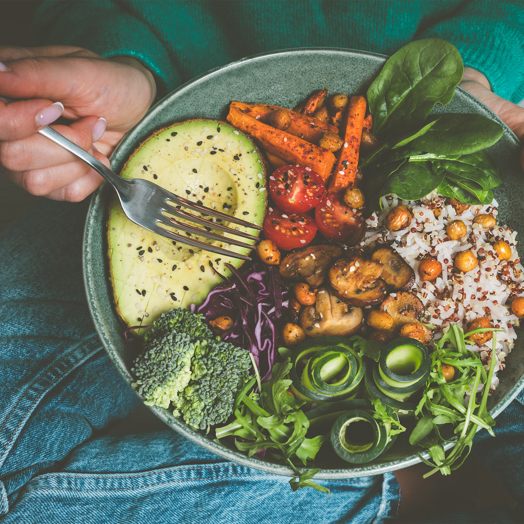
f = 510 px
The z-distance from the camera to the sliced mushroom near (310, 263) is 254mm.
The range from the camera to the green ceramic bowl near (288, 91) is 263mm.
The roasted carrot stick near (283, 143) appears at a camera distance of 253mm.
